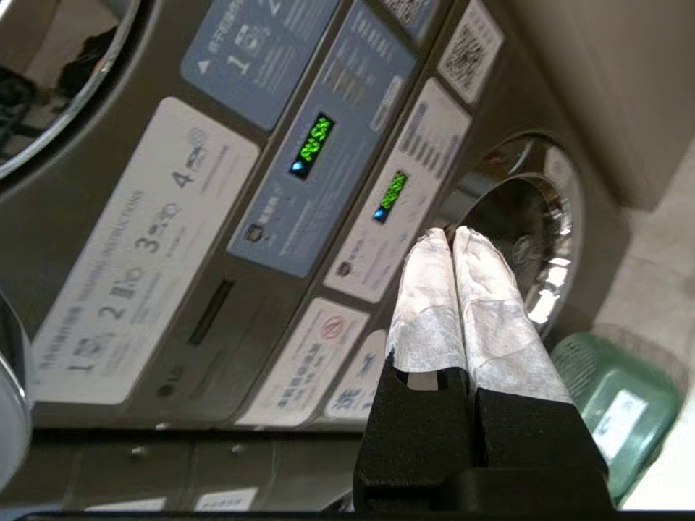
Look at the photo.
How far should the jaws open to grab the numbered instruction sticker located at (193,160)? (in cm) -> Around 9.1 cm across.
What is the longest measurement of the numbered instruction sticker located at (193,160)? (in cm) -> I make the numbered instruction sticker located at (193,160) about 27.9 cm.
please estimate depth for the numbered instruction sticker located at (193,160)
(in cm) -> 41.0 cm.
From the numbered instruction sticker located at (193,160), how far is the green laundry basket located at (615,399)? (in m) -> That's roughly 1.113 m.
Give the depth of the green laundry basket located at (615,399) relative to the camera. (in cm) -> 117.2 cm, roughly.
